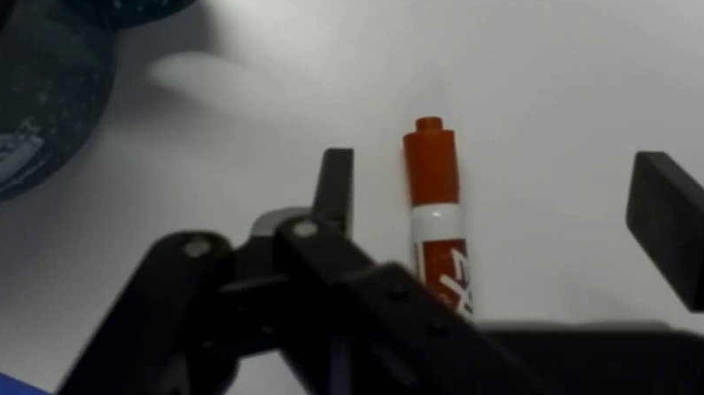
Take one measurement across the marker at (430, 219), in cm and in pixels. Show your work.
Physical size ≈ 1.6 cm
Edges: (411, 222), (462, 216)
Apparent size = √((462 - 411)² + (222 - 216)²) = 51 px
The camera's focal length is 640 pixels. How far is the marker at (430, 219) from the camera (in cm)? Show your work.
Depth = focal length · physical size / apparent size = 640 · 1.6 / 51 = 20.1 cm
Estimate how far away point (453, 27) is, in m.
0.231
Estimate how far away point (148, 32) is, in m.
0.214
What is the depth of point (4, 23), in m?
0.119
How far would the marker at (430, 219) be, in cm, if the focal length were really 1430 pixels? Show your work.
Depth = focal length · physical size / apparent size = 1430 · 1.6 / 51 = 44.9 cm
